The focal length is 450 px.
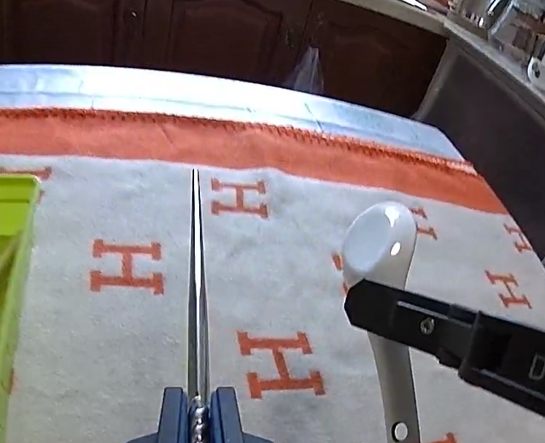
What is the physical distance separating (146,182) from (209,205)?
54 mm

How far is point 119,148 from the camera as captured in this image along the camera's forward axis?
36.9cm

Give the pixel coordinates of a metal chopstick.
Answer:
(198, 292)

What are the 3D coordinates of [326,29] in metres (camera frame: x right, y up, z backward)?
(0.142, 0.458, -0.999)

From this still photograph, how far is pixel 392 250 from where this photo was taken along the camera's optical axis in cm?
17.5

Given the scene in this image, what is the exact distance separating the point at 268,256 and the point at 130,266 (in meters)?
0.099

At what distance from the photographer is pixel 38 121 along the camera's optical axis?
0.369m

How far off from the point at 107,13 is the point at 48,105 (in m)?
0.568

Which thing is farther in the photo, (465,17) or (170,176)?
(465,17)

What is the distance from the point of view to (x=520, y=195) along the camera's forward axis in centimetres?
82.7

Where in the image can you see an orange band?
(119, 137)

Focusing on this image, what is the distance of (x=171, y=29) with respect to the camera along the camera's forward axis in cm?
91.6

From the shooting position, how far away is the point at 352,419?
240 millimetres

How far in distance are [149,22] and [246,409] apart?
891 millimetres

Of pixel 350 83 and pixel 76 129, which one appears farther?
pixel 350 83

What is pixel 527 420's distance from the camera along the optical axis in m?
0.280

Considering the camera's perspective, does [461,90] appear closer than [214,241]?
No

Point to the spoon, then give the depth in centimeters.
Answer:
(382,248), 17.7 centimeters

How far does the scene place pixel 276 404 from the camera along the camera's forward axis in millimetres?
233

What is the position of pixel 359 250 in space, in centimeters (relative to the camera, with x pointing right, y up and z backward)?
(3.7, -1.2, -18.7)
